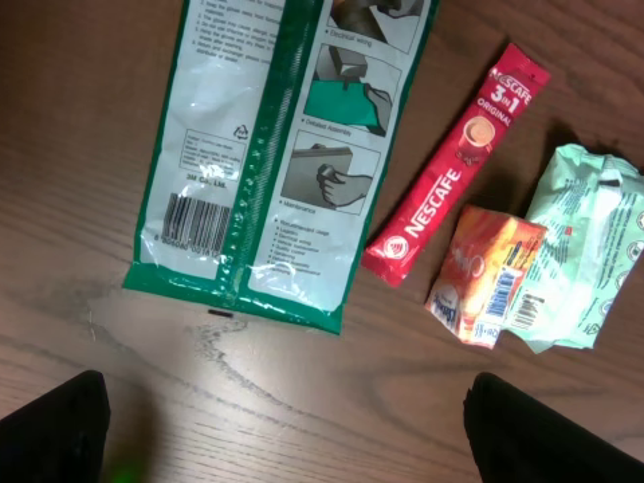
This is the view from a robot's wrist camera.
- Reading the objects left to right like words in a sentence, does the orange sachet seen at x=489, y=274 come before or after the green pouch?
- after
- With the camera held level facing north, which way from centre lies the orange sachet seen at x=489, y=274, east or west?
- east
